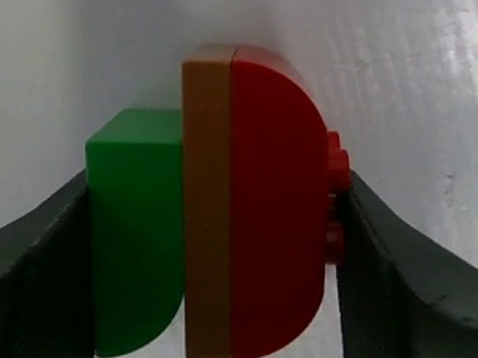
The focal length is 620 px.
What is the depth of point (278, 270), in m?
0.12
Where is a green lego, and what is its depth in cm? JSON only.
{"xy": [134, 156], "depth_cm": 11.9}
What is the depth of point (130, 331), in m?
0.12
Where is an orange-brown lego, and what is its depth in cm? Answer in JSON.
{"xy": [209, 67], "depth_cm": 11.4}
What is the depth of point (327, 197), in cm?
12.2
